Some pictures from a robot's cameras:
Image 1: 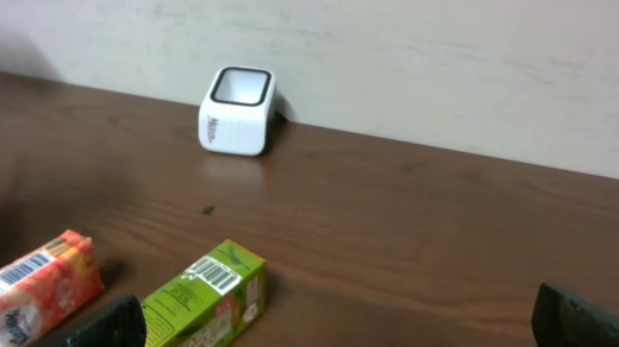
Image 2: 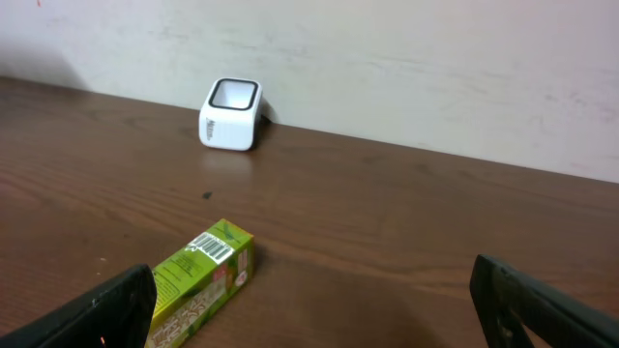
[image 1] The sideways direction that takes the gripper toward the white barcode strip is left.
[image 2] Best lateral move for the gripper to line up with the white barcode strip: left.
